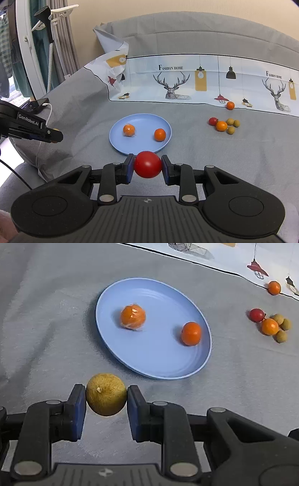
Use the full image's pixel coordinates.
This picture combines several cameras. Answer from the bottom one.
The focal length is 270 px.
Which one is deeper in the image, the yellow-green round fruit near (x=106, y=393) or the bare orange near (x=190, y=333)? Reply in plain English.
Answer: Depth comparison of the bare orange near (x=190, y=333) and the yellow-green round fruit near (x=106, y=393): the farther is the bare orange.
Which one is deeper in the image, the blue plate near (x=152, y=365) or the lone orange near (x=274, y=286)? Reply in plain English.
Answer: Depth comparison of the lone orange near (x=274, y=286) and the blue plate near (x=152, y=365): the farther is the lone orange.
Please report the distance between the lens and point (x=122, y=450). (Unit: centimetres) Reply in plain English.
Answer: The distance between the lens and point (x=122, y=450) is 31.5 cm.
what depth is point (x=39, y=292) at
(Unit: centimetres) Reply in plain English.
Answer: Relative to the camera, point (x=39, y=292) sits at a depth of 38.1 cm.
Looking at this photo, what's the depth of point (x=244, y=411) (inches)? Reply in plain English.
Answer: Measured from the camera, point (x=244, y=411) is 16.2 in away.
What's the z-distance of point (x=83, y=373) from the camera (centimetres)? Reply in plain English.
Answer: Relative to the camera, point (x=83, y=373) sits at a depth of 34.8 cm.
